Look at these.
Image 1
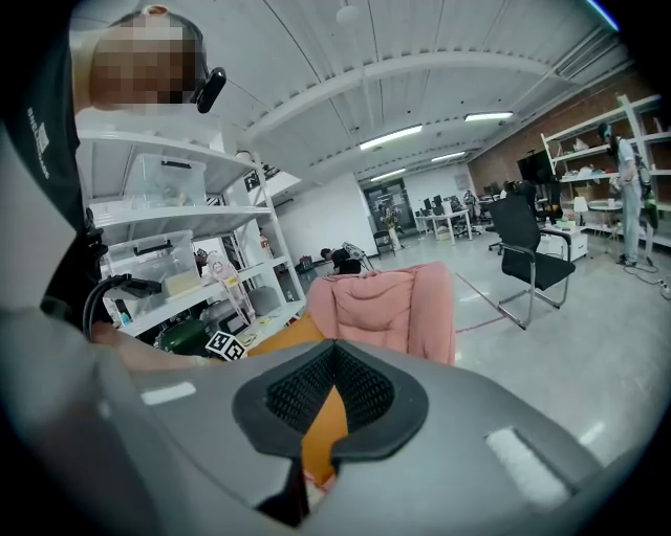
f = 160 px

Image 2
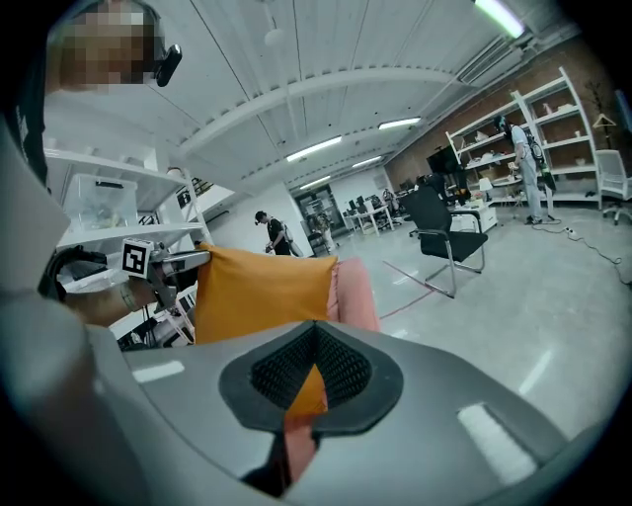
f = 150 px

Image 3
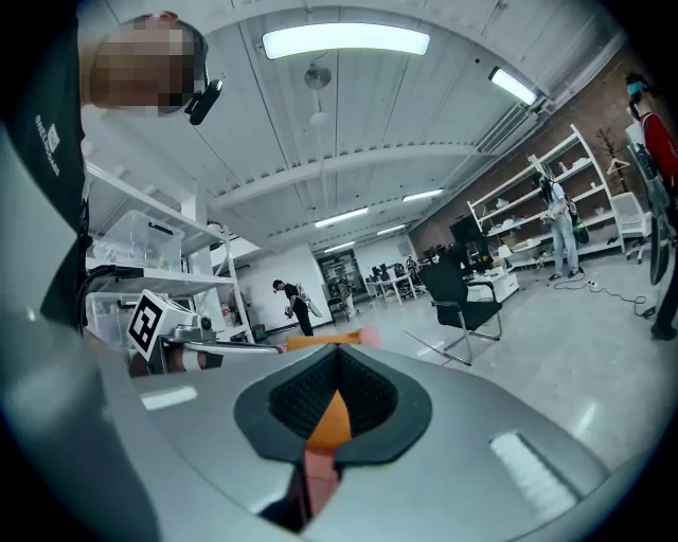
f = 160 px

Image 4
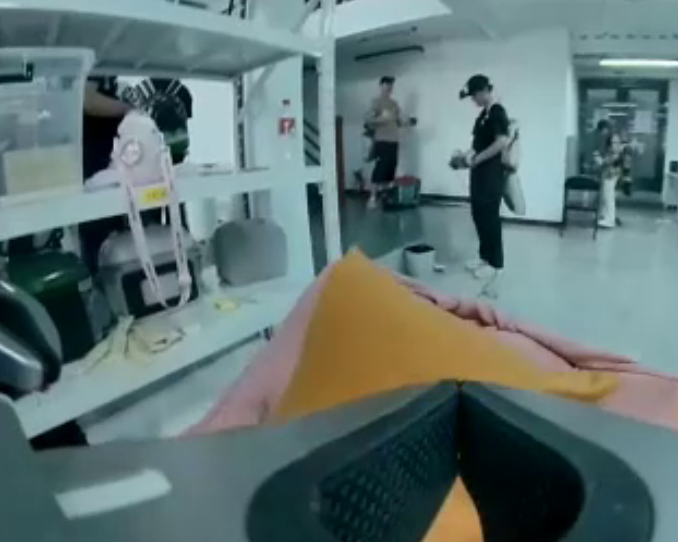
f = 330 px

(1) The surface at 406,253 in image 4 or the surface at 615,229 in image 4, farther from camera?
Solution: surface at 615,229 in image 4
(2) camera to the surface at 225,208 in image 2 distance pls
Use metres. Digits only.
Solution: 4.35
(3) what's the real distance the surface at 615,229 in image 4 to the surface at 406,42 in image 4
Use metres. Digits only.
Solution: 4.00
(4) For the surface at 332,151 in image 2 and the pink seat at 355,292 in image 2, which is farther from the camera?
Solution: surface at 332,151 in image 2
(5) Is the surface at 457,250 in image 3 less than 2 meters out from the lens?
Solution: no
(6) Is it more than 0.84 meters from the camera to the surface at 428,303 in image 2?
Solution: yes
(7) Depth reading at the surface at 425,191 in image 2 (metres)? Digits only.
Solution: 1.31
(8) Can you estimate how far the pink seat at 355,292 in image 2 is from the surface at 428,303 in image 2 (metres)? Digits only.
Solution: 1.19
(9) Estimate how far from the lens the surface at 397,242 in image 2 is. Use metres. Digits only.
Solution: 2.96
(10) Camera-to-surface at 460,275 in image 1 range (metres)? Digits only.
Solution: 1.94
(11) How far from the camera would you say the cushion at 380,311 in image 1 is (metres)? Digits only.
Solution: 0.60
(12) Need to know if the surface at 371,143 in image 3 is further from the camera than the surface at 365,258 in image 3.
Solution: no
